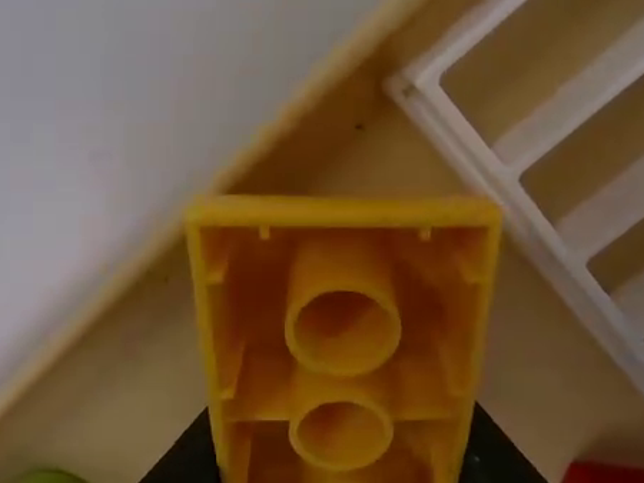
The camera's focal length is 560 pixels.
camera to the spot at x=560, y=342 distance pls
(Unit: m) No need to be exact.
about 0.10 meters
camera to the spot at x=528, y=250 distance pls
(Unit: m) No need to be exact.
about 0.08 meters
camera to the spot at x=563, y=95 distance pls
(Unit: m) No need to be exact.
about 0.08 meters
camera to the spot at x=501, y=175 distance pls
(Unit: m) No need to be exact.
about 0.07 meters
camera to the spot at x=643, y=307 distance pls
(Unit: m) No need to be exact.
about 0.09 meters
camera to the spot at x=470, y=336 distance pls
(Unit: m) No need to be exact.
about 0.07 meters
